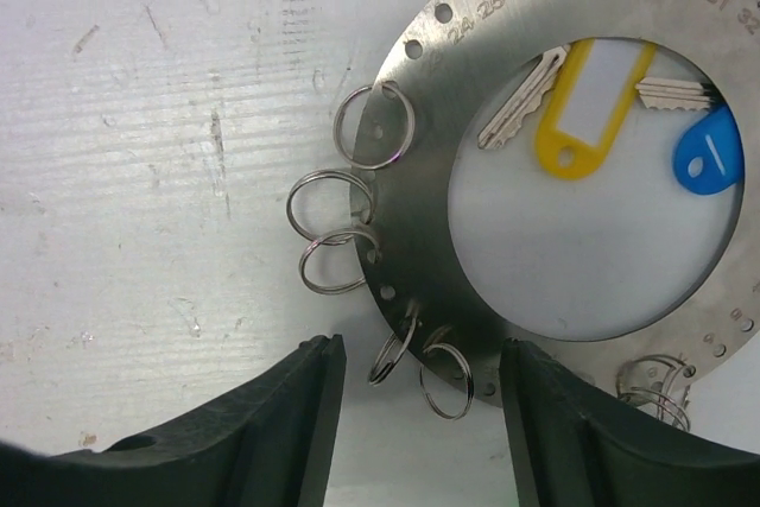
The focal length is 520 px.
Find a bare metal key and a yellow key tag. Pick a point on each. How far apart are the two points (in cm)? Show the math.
Bare metal key: pixel (524, 103), depth ≈ 14.1 cm
Yellow key tag: pixel (572, 158), depth ≈ 14.6 cm
Gap across the image ≈ 2.0 cm
Depth gap = 14.6 − 14.1 = 0.5 cm
Distance = √(gap across the image² + depth gap²) = √(2.0² + 0.5²) = 2.1 cm
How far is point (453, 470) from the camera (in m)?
0.173
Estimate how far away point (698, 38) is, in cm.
13.9
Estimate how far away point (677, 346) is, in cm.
16.8
